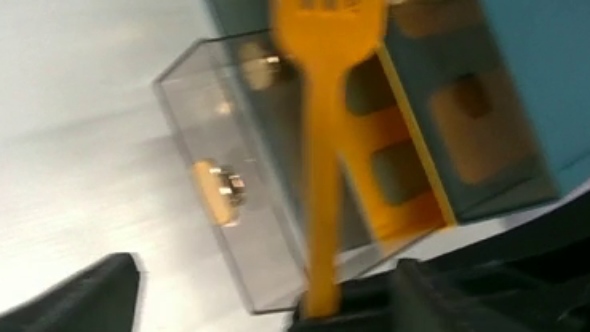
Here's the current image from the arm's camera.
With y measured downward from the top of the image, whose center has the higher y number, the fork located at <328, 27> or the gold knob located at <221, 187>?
The gold knob.
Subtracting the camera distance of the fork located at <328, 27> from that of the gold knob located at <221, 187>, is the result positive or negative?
Positive.
